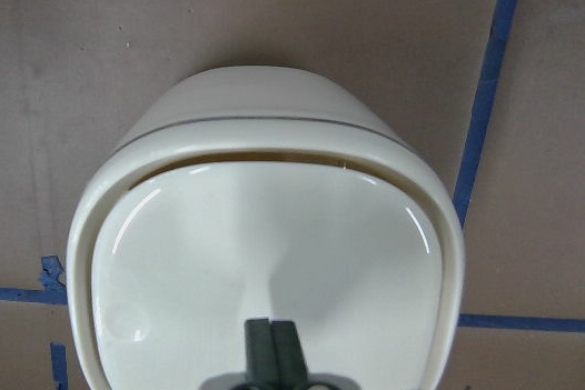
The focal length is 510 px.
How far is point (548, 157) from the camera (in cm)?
28.7
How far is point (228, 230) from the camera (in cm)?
15.5
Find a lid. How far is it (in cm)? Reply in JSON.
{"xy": [210, 247], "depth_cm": 15.8}
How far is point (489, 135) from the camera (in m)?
0.283
